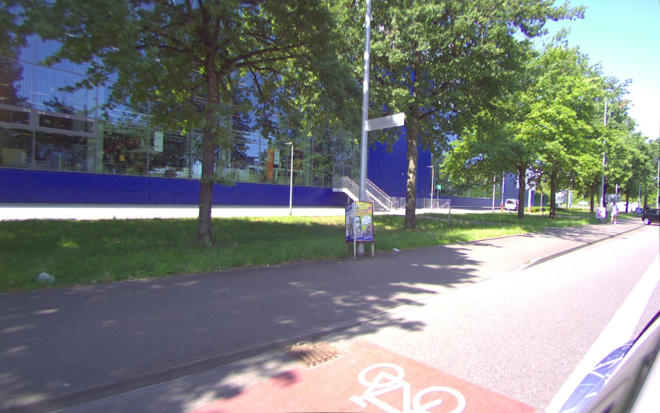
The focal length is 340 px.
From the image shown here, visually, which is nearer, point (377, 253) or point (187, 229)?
point (377, 253)

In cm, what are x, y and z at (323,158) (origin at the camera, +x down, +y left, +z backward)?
(-541, 29, -4352)

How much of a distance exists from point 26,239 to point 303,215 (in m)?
12.0

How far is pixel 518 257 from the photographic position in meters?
8.75

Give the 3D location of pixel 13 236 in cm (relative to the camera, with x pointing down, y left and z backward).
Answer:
(86, 816, -893)

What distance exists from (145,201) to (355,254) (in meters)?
17.5

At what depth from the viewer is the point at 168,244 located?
8.85 m

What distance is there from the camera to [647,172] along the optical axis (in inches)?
1671

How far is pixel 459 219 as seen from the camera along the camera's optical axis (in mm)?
20748

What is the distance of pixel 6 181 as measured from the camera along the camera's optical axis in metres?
16.7

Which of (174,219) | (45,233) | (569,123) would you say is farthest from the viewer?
(569,123)

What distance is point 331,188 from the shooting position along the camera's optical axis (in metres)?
31.7

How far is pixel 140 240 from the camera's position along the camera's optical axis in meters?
8.96

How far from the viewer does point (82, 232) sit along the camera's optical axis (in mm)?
10078

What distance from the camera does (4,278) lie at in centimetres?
474

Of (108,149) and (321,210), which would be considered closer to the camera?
(321,210)

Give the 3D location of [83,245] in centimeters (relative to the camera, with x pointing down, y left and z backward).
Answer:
(96, 559, -787)

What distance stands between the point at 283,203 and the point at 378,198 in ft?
29.7

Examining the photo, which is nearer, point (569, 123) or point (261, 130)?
point (261, 130)

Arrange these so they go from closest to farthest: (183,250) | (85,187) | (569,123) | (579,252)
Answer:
(183,250) → (579,252) → (85,187) → (569,123)

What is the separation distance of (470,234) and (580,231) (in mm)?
8637

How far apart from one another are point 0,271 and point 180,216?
9695 millimetres

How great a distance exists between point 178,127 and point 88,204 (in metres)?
9.67
